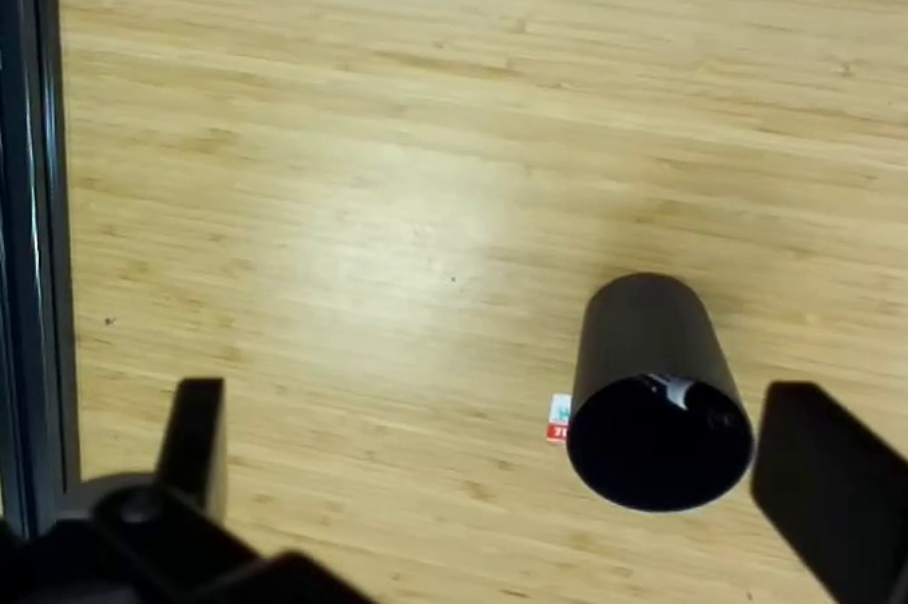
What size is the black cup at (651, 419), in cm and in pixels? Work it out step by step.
True size ≈ 13.3 cm
Edge pixels: (603, 288), (685, 508)
Size in pixels = √((685 - 603)² + (508 - 288)²) = 235 px
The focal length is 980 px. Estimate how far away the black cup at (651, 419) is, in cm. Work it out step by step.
Distance = focal length · true size / size in pixels = 980 · 13.3 / 235 = 55.5 cm
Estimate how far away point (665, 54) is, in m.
0.52
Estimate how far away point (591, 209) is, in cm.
56.7
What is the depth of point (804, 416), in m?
0.14
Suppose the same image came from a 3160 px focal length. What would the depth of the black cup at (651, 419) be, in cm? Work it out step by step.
Distance = focal length · true size / size in pixels = 3160 · 13.3 / 235 = 178.8 cm
